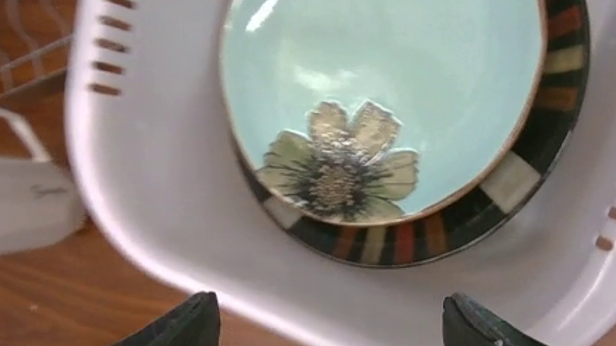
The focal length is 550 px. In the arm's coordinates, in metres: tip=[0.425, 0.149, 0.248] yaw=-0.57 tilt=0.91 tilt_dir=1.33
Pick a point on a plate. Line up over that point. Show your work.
Plate: pixel (382, 45)
Where the gripper would land: (448, 260)
Offset right in the image ≈ -0.040 m
Offset up in the image ≈ 0.123 m
Image right, in the arm's axes = (cos(yaw), sin(yaw)) = (cos(-0.57), sin(-0.57)) = (0.842, -0.540)
Image up, in the arm's axes = (-sin(yaw), cos(yaw)) = (0.540, 0.842)
Move = offset right · image right + offset up · image up = -0.040 · (0.842, -0.540) + 0.123 · (0.540, 0.842) = (0.033, 0.125) m
Goal = tip + move = (0.425, 0.149) + (0.033, 0.125) = (0.458, 0.274) m
Length of the move = √(0.033² + 0.125²) = 0.129 m
Lined up to begin with (within 0.02 m)? 0.129 ≥ 0.02, so no
